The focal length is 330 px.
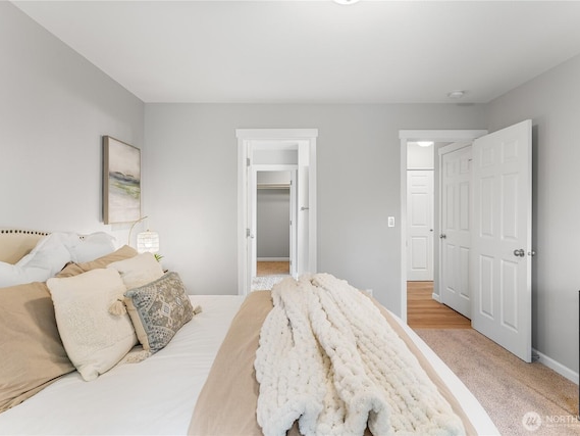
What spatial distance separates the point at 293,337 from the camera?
1.39 metres

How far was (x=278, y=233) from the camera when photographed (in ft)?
27.0

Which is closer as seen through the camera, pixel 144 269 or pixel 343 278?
pixel 144 269

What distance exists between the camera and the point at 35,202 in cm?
198

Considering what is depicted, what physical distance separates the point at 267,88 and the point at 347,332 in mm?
2474

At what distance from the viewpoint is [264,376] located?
1.11 m

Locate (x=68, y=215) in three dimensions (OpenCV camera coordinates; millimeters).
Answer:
(-1539, -15, 2298)

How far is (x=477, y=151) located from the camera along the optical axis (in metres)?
3.46

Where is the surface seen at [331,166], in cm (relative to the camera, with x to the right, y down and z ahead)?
(46, -56, 362)

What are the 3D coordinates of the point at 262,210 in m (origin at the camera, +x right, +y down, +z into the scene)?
(-0.69, -0.18, 8.23)

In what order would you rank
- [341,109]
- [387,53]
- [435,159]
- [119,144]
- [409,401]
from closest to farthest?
[409,401]
[387,53]
[119,144]
[341,109]
[435,159]

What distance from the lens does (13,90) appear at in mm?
1815

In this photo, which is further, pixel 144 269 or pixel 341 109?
pixel 341 109

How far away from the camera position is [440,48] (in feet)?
7.73

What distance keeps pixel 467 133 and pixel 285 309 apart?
10.1ft

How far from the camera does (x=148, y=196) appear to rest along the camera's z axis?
3.58 meters

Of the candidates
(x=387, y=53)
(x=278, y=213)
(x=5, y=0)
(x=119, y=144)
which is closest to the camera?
(x=5, y=0)

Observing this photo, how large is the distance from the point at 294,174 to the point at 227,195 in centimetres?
289

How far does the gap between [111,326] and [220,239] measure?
221cm

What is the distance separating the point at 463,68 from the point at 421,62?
1.35 feet

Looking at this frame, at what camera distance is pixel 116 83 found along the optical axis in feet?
9.72

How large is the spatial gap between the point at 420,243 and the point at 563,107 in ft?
12.4

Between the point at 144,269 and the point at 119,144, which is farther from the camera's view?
the point at 119,144
